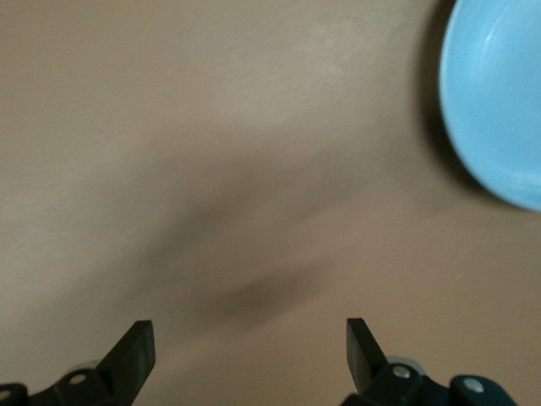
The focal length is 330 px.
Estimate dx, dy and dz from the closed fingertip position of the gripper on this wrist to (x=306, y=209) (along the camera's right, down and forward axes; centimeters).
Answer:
(3.6, -5.6, 8.0)

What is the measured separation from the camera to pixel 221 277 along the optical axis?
255mm

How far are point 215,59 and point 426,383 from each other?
0.689 ft

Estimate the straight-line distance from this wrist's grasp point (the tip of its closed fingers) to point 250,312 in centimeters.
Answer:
10.4

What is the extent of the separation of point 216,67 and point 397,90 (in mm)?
125

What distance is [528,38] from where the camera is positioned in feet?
0.709

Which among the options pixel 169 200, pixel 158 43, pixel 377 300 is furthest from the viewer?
pixel 377 300

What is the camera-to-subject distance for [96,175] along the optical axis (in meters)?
0.233

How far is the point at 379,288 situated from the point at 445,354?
0.090 meters

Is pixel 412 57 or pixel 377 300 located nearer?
pixel 412 57

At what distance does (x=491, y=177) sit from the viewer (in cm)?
22.2

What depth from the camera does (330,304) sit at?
26.4 cm

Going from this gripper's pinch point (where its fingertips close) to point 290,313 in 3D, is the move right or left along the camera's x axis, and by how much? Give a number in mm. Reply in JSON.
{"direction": "right", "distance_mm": 25}

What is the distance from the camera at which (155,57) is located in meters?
0.216

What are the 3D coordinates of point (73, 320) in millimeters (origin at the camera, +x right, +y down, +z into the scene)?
(-160, 93, 261)

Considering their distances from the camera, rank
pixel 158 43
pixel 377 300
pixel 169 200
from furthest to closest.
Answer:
pixel 377 300 > pixel 169 200 > pixel 158 43

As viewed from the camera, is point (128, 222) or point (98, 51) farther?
point (128, 222)

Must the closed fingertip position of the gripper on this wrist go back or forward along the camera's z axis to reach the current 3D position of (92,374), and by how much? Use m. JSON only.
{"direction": "back", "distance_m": 0.058}

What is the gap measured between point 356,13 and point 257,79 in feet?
0.255

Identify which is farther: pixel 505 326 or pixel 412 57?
pixel 505 326

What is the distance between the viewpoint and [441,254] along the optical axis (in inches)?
10.11

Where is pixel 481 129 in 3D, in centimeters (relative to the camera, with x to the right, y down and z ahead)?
(14.6, -5.2, 22.6)

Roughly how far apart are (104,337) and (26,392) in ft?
0.592

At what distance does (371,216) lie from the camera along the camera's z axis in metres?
0.247

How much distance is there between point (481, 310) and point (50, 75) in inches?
14.62

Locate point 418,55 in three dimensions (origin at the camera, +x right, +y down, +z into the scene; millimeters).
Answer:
(99, -101, 220)

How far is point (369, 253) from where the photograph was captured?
0.835 ft
